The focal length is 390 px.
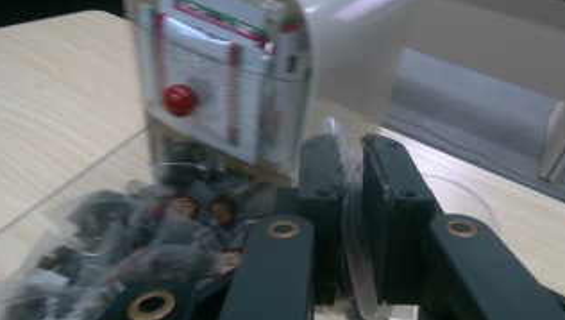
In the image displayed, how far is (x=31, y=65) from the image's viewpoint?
0.495m

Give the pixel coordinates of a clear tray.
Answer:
(50, 283)

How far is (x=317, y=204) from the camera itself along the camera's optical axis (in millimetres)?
78

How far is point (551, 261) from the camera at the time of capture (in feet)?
1.057

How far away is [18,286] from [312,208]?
0.717 feet

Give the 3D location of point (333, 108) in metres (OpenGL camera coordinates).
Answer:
(0.029, 0.029, -0.215)

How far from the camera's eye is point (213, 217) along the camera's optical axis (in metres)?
0.252

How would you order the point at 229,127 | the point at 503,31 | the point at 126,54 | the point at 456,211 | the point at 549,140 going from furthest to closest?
the point at 549,140 → the point at 503,31 → the point at 126,54 → the point at 456,211 → the point at 229,127

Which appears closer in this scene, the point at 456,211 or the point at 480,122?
the point at 456,211

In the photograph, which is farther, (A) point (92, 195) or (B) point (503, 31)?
(B) point (503, 31)

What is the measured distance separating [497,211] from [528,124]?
1719 millimetres

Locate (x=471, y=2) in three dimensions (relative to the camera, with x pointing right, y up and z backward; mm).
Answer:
(655, 546, -1272)

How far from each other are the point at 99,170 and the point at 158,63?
0.086m

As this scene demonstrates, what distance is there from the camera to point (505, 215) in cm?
36.1

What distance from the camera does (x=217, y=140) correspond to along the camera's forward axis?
8.72 inches

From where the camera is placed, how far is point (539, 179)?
1.442 meters

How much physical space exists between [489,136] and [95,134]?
1.658 m

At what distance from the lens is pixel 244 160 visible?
22.0cm
